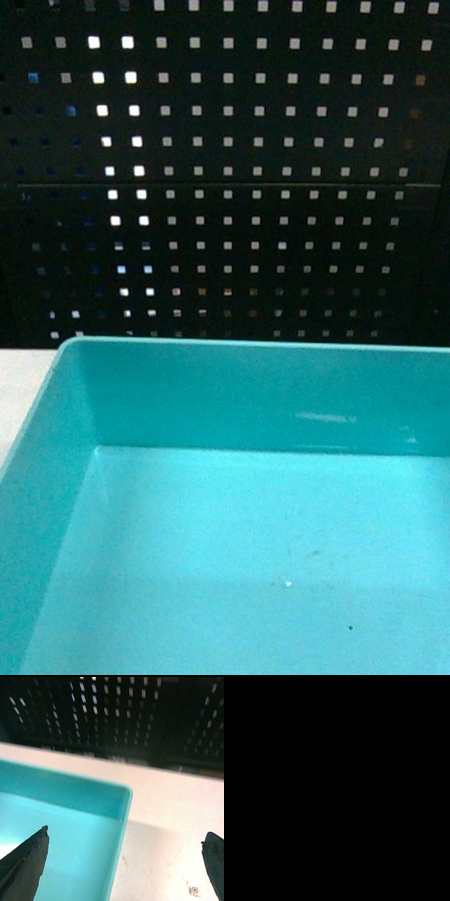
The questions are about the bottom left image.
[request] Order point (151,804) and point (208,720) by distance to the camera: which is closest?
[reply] Looks like point (151,804).
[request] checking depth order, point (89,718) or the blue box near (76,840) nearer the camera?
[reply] I'd say the blue box near (76,840).
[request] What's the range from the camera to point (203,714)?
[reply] Approximately 21.9 in.
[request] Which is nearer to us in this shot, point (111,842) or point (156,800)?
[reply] Pretty sure it's point (111,842).
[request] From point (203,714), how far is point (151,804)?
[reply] About 14.7 in.
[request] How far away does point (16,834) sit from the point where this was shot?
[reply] About 12.6 in.
